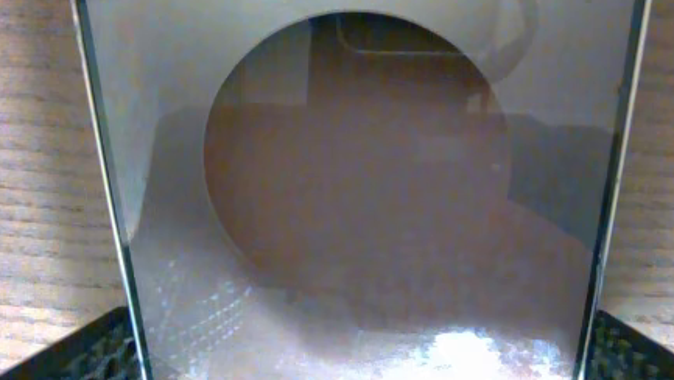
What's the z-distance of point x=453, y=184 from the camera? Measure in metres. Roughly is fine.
0.08 m.
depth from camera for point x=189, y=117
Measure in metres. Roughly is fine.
0.08 m.
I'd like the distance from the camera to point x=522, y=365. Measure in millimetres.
90 mm.
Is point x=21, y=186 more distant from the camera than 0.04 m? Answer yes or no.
Yes.
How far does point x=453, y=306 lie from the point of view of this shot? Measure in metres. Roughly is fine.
0.09 m.
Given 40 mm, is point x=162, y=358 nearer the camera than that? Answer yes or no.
No.
